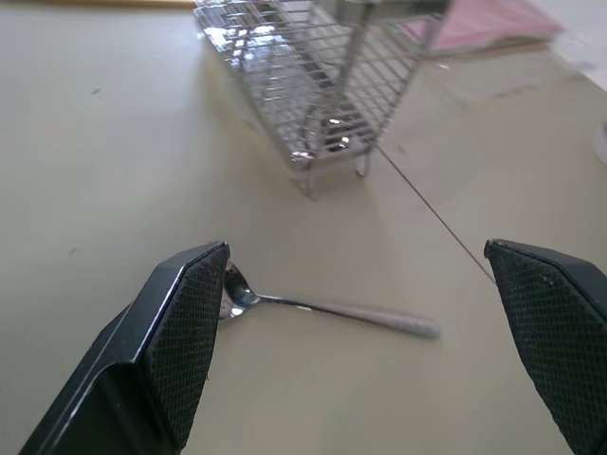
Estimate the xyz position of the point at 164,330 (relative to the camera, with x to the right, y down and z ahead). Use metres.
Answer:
(-0.023, 0.018, 0.064)

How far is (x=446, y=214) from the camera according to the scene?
1.080ft

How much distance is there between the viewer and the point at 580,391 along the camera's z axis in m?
0.066

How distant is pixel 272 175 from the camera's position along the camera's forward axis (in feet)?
0.991

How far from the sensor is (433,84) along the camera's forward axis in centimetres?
44.1

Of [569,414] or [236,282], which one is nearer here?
[569,414]

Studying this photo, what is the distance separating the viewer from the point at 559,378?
0.236 feet

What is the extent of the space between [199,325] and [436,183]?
0.315 m

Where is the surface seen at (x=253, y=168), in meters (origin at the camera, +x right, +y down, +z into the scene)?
(-0.036, -0.048, 0.303)

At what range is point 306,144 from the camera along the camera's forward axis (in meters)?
0.300

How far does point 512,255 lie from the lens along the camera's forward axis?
0.090 metres

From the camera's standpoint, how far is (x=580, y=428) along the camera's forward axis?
2.60 inches

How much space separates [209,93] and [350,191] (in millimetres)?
158

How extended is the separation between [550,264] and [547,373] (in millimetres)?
22

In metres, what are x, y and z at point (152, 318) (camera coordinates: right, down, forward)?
(-0.025, 0.016, 0.063)

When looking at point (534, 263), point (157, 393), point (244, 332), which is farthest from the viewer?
point (244, 332)

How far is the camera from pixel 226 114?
0.331 meters

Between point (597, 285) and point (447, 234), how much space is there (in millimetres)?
258

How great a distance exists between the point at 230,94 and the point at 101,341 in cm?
32.1

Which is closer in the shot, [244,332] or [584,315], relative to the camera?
[584,315]

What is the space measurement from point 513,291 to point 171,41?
0.395m

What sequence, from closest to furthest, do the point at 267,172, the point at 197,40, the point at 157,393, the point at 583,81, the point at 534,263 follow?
the point at 157,393
the point at 534,263
the point at 267,172
the point at 197,40
the point at 583,81

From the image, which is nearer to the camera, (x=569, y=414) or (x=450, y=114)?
(x=569, y=414)
